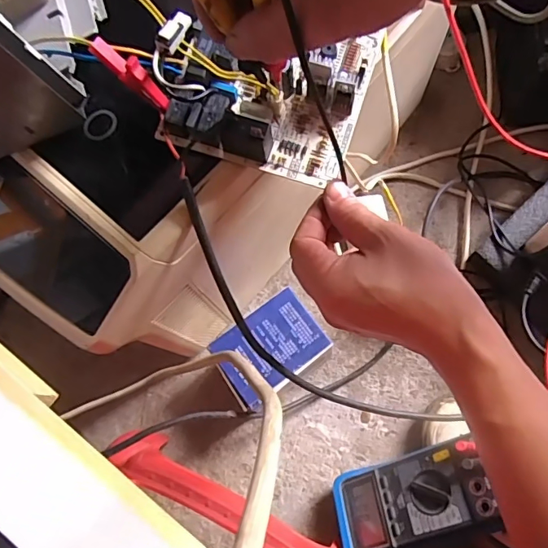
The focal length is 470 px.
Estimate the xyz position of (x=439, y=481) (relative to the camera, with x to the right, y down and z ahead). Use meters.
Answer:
(0.167, 0.210, 0.455)

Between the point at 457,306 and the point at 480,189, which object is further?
the point at 480,189

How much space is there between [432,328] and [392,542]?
1.011 ft

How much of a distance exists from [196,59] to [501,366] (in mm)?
262

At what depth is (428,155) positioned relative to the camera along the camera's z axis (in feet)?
2.125

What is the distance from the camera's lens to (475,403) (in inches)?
9.78

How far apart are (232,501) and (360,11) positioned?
40.9 cm

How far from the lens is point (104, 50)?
306 millimetres

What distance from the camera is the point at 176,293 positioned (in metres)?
0.384

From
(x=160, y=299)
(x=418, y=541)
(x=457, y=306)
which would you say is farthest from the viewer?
(x=418, y=541)

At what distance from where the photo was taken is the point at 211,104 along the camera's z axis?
0.320m

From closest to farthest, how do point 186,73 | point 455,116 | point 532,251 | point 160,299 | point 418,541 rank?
point 186,73
point 160,299
point 418,541
point 532,251
point 455,116

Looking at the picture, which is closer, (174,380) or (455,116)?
(174,380)

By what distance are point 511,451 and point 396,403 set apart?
0.333 meters

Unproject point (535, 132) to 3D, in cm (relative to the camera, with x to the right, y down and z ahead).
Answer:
(35.2, -19.0, 63.0)

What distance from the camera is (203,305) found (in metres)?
0.454

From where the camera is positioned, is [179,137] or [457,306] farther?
[179,137]

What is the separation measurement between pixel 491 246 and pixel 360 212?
0.318 metres

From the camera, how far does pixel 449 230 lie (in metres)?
0.614

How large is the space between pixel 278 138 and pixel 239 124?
0.106 ft

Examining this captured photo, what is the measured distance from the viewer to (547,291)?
52.9 cm

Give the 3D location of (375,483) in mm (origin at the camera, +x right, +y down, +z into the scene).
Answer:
(110, 227, 494)

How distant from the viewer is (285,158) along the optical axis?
12.70 inches
